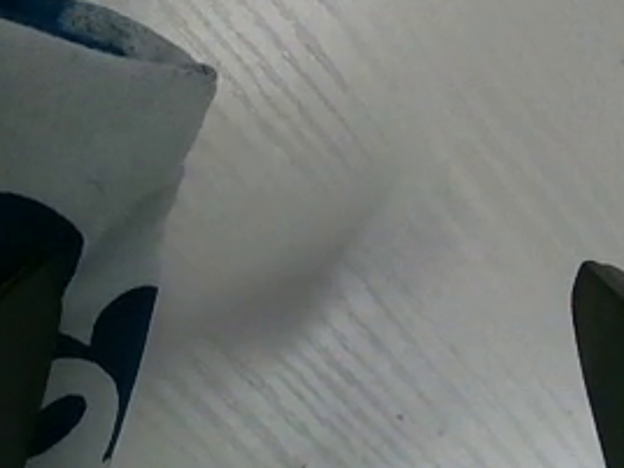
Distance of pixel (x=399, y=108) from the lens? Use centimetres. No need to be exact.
roughly 19cm
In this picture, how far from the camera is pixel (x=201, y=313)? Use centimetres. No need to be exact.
roughly 18cm
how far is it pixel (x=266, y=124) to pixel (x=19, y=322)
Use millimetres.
roughly 66mm
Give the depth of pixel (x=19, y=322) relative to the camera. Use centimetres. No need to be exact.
roughly 13cm
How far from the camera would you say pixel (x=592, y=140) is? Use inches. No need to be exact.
roughly 8in
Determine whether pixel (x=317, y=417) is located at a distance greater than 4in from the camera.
yes
